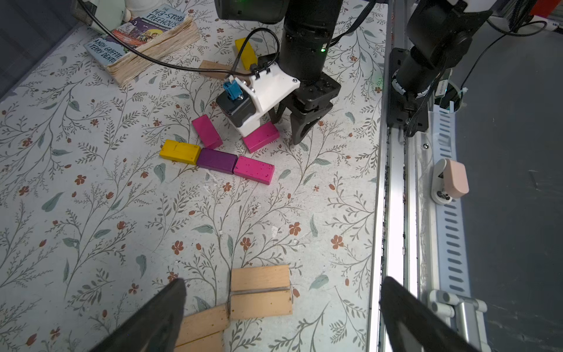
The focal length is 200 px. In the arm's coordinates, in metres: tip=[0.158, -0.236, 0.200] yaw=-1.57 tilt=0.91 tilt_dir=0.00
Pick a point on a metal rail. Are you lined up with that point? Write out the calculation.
Metal rail: at (396, 213)
Spot straight below the gripper: (282, 279)
Error right in the image ≈ 0.175 m
Error up in the image ≈ 0.083 m
Image right, in the arm's axes = (cos(yaw), sin(yaw)) = (cos(-1.57), sin(-1.57)) = (0.001, -1.000)
Image up, in the arm's axes = (-sin(yaw), cos(yaw)) = (1.000, 0.001)
Move = error right * image right + error up * image up = 0.175 * (0.001, -1.000) + 0.083 * (1.000, 0.001) = (0.083, -0.175) m
Target = tip + move = (0.158, -0.236) + (0.083, -0.175) = (0.241, -0.411) m
Length of the move = sqrt(0.083^2 + (-0.175)^2) = 0.194 m
Lined up (within 0.02 m)? 0.194 >= 0.02, so no
